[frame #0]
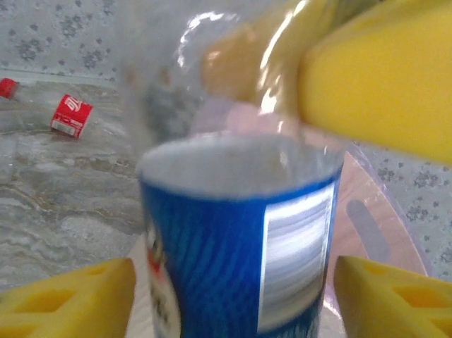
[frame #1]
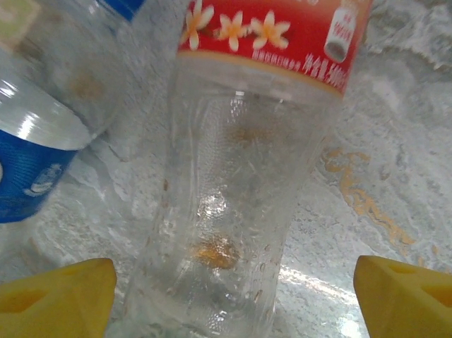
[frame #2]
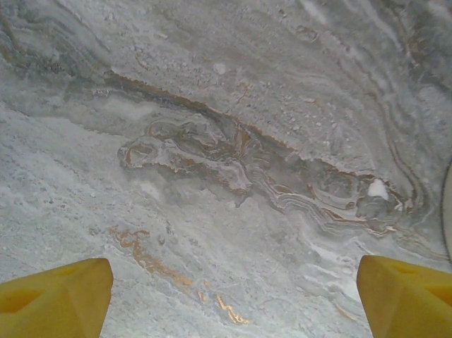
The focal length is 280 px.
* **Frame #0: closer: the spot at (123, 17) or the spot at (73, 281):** the spot at (73, 281)
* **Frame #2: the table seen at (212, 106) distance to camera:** 22.8 centimeters
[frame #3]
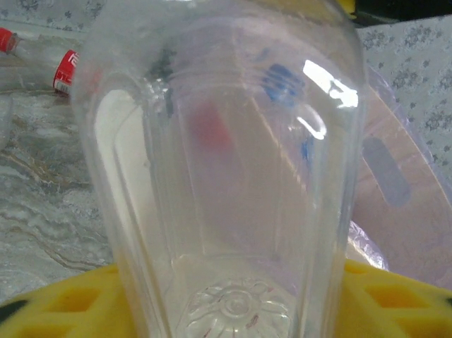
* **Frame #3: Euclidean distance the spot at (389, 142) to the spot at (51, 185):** 40.7 centimeters
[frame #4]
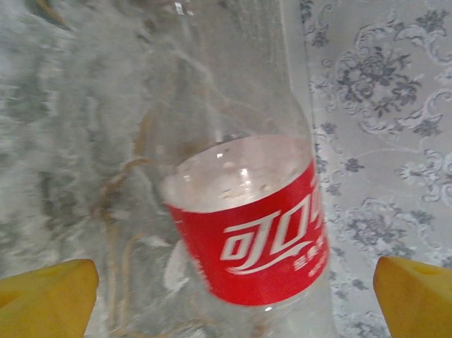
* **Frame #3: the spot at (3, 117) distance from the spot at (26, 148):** 5.2 centimeters
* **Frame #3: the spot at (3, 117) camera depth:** 35.5 centimeters
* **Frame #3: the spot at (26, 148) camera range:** 35.3 centimeters
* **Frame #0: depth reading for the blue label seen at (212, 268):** 6.5 centimeters
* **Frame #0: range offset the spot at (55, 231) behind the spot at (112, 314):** 29.9 centimeters
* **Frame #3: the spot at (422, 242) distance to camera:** 27.9 centimeters
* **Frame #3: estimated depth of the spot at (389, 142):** 30.2 centimeters
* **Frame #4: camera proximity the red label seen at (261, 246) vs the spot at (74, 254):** the red label seen at (261, 246)
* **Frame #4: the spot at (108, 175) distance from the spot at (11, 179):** 3.2 centimeters
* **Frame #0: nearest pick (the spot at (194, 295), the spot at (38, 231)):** the spot at (194, 295)
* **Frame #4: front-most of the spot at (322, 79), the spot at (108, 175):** the spot at (108, 175)
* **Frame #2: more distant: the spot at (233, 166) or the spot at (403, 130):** the spot at (403, 130)
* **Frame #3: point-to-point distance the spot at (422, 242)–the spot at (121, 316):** 30.9 centimeters
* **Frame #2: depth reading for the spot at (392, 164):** 26.1 centimeters
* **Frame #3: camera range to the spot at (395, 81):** 60.8 centimeters
